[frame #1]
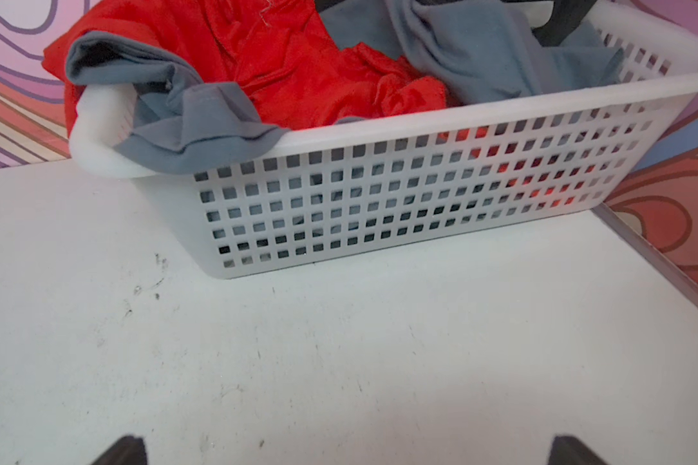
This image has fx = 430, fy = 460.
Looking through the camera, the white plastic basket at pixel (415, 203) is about 25 cm away.
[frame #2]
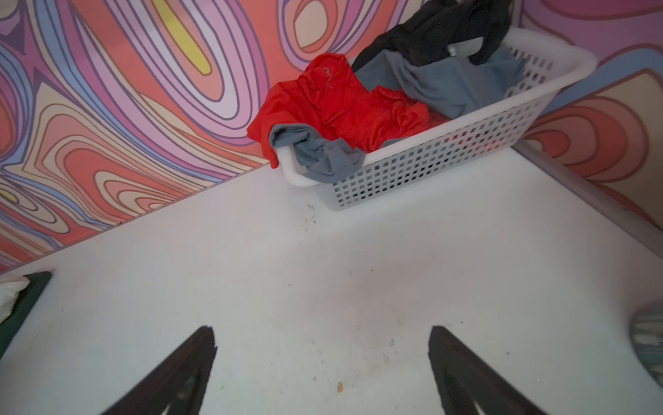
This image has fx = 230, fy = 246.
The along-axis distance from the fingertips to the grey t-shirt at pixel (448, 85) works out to 25 cm.
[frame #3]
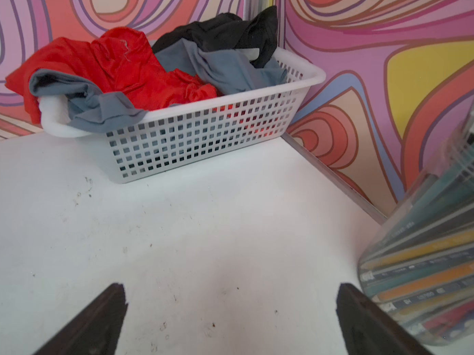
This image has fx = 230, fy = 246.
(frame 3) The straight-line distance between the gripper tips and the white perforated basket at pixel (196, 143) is 22 cm.
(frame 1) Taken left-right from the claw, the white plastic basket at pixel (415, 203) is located 4 cm right.
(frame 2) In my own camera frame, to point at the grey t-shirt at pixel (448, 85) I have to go up.
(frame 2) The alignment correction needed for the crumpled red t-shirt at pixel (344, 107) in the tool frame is 5 cm right and 5 cm up.
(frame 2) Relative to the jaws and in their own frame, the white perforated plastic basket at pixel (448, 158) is 17 cm right, 0 cm up and 23 cm forward.
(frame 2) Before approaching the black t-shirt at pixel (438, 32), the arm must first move 18 cm right and 15 cm up.
